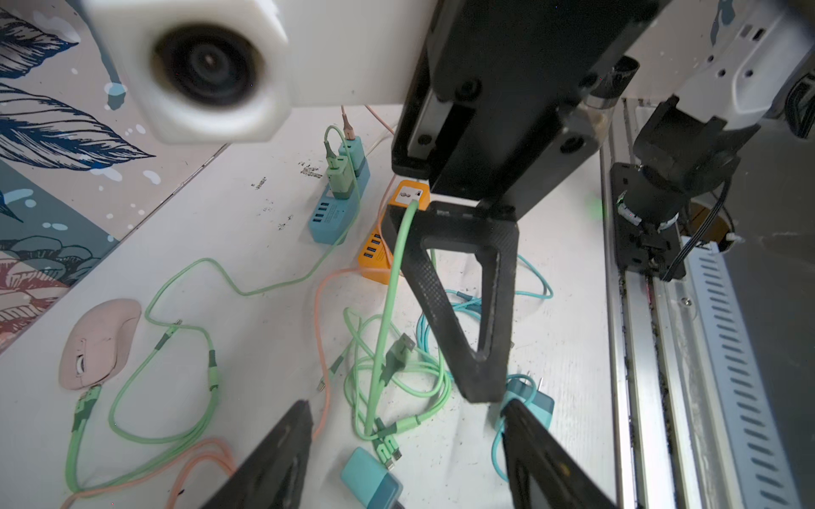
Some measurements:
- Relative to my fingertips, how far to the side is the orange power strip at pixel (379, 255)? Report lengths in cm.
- left: 3.4 cm
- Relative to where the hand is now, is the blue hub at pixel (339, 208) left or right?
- left
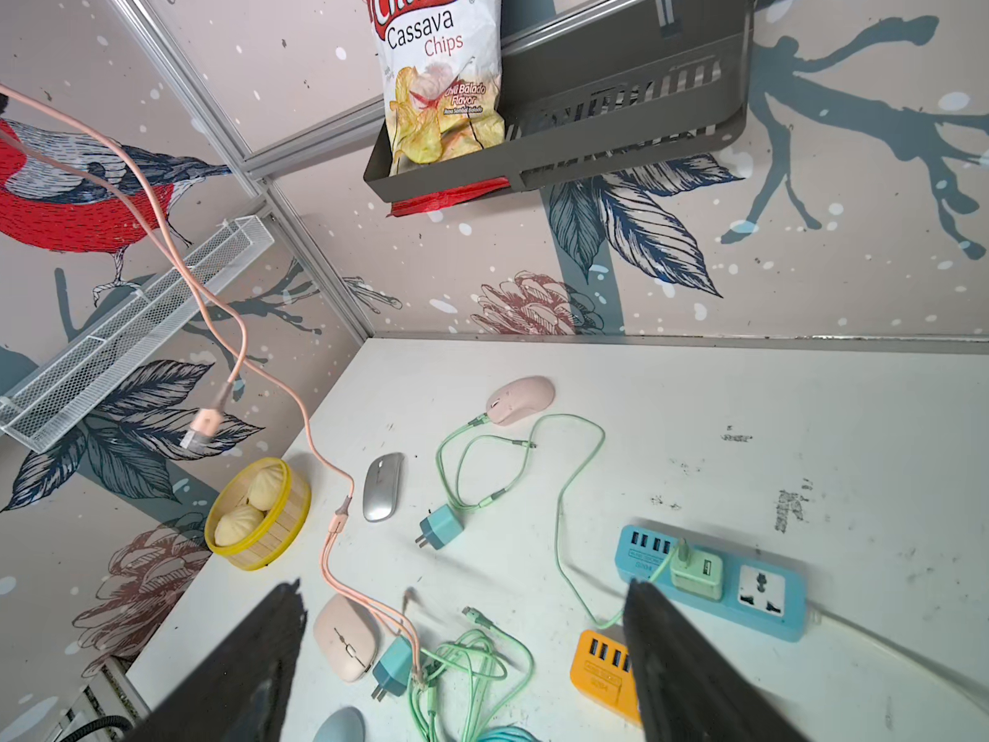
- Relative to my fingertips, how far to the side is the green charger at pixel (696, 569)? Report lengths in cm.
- right: 20.4 cm
